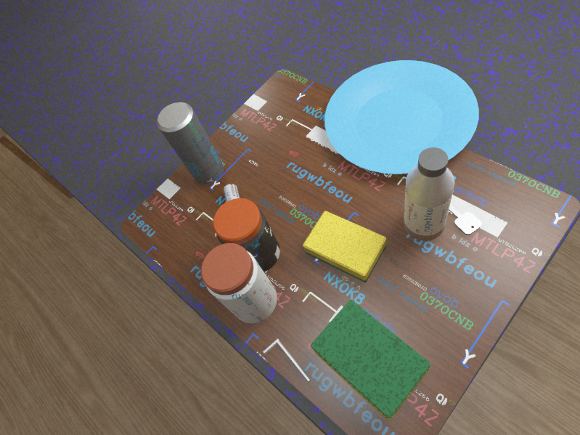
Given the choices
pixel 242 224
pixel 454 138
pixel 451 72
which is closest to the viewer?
pixel 242 224

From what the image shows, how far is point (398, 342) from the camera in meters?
0.46

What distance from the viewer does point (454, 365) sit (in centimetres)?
47.4

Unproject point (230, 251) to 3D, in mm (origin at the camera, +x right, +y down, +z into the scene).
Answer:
(-66, 38, 465)

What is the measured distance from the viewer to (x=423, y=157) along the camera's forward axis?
0.45m

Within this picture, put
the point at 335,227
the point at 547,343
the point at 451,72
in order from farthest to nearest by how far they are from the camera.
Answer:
1. the point at 547,343
2. the point at 451,72
3. the point at 335,227

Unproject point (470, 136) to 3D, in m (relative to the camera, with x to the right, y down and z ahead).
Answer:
(0.254, -0.114, 0.595)

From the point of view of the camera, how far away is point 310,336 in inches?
20.59

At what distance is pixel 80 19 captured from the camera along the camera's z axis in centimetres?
100.3

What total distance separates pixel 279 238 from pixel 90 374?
129.6cm

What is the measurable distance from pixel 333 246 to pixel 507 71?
40.8 centimetres

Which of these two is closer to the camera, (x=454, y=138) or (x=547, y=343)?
(x=454, y=138)

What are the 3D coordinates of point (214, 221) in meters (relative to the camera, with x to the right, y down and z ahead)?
(-0.091, 0.005, 0.508)

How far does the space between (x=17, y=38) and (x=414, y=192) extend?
3.427ft

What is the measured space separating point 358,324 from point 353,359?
0.131 ft

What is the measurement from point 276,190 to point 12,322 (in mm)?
1614

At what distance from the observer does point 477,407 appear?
1.24 m

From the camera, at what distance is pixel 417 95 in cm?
67.1

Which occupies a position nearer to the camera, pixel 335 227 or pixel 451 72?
pixel 335 227

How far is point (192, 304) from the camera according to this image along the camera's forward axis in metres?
0.58

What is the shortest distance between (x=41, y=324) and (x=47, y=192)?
2.226 feet

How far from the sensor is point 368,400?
0.44 metres
